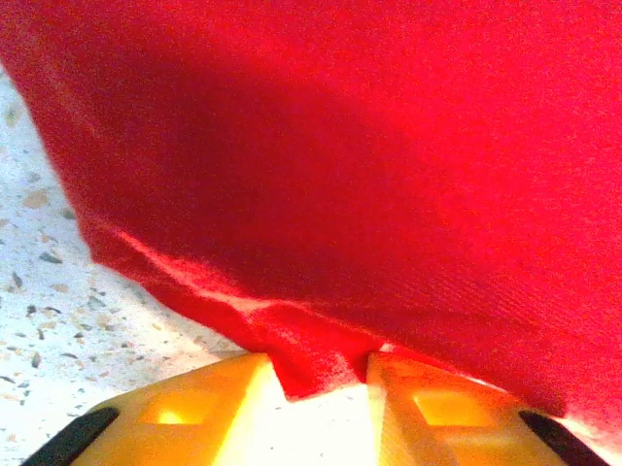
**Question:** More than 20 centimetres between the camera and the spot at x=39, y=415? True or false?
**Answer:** false

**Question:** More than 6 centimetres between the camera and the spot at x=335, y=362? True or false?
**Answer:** true

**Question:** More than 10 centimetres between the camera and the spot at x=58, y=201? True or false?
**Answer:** false

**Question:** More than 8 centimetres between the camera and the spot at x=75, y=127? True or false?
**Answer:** false

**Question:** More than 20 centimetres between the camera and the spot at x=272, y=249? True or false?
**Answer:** false

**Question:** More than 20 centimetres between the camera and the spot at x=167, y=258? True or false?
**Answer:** false

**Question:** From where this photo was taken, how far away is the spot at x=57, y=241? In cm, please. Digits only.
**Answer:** 7.2

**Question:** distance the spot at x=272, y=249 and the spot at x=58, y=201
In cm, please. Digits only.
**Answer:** 4.0

